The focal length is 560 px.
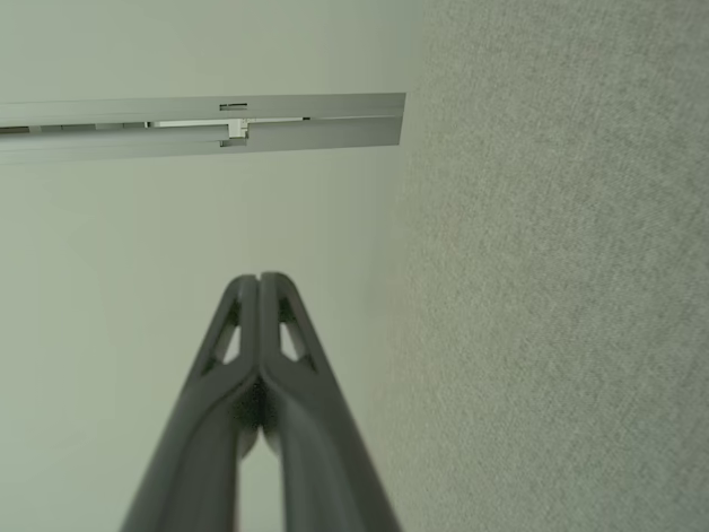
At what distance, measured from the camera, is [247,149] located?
734mm

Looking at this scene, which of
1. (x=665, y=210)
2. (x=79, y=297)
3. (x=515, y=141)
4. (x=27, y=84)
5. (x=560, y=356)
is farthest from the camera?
(x=79, y=297)

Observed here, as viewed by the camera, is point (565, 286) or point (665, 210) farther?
point (565, 286)

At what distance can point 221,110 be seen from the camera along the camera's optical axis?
68.8 centimetres

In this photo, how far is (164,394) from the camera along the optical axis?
0.95m

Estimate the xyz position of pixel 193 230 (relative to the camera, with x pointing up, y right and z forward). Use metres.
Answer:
(0.050, -0.233, 0.786)

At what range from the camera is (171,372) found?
0.93 metres

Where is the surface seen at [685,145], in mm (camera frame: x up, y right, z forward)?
(35, 92, 176)

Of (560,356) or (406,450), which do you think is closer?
(560,356)

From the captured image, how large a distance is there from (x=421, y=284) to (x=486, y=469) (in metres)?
0.12

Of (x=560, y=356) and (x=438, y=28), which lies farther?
(x=438, y=28)

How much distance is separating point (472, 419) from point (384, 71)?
0.51 m

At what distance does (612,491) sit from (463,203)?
0.494 feet

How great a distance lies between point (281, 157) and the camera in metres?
0.75

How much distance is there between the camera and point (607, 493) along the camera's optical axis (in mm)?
216

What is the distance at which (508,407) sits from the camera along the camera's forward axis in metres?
0.28

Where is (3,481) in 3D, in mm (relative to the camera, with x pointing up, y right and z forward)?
(-439, -696, 1013)

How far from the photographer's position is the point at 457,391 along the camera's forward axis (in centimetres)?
32.8

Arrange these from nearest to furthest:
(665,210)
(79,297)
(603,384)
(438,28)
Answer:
(665,210)
(603,384)
(438,28)
(79,297)

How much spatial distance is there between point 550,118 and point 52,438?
104.8cm

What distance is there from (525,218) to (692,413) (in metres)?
0.10

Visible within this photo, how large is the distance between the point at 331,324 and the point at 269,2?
0.51m

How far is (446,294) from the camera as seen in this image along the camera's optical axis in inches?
13.37
